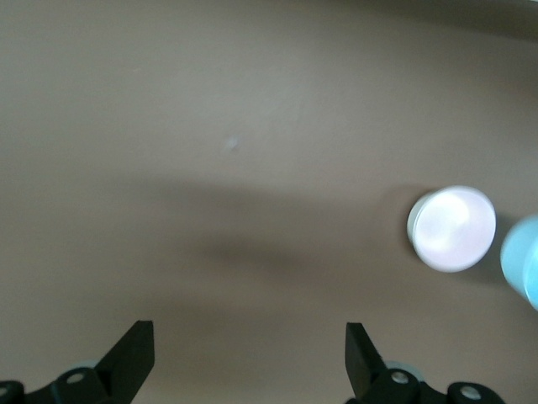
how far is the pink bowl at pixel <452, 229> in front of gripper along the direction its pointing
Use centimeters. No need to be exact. 33 cm
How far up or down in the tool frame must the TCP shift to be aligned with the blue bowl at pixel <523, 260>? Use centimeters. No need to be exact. Down: 3 cm
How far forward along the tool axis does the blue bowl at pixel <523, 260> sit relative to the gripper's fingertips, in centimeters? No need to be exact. 26 cm
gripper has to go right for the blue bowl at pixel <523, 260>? Yes
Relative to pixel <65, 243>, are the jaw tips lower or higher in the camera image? Lower
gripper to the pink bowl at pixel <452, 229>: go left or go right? Right
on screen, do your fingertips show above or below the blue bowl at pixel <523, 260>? Below
